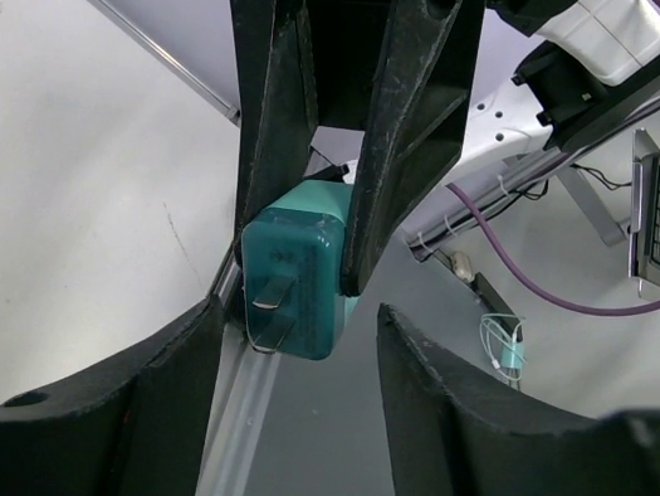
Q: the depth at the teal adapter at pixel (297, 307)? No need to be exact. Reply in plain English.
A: Approximately 5 inches.
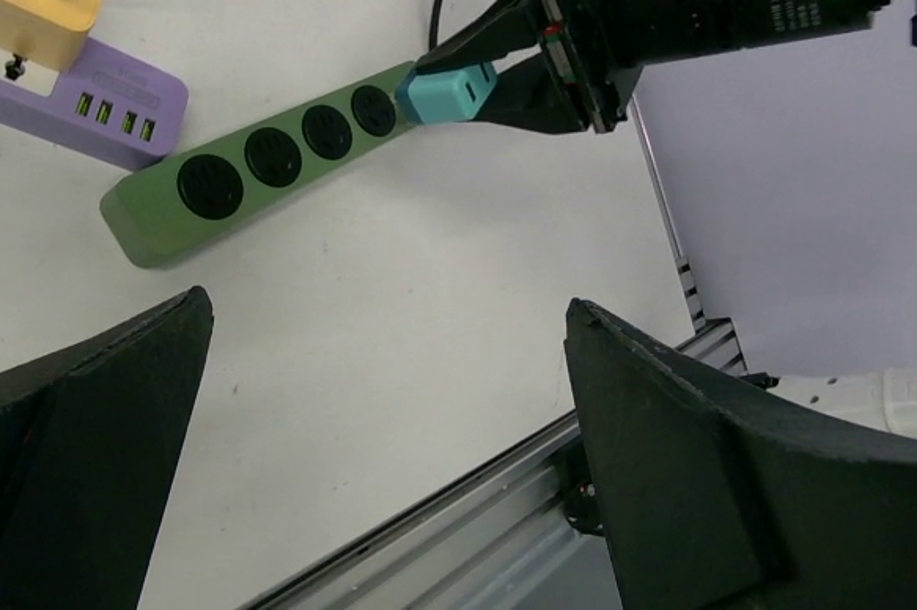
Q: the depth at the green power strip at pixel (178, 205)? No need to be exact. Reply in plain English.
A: Approximately 13 inches.
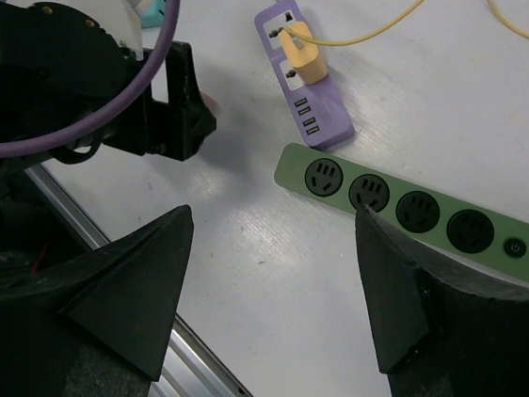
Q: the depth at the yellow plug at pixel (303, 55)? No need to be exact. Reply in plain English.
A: Approximately 13 inches.
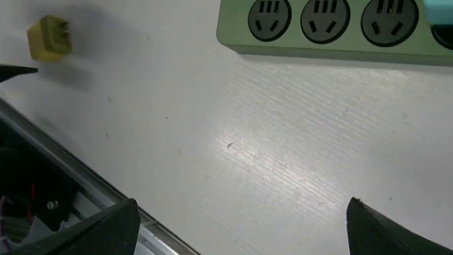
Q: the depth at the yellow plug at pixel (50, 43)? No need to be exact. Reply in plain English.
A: Approximately 17 inches.
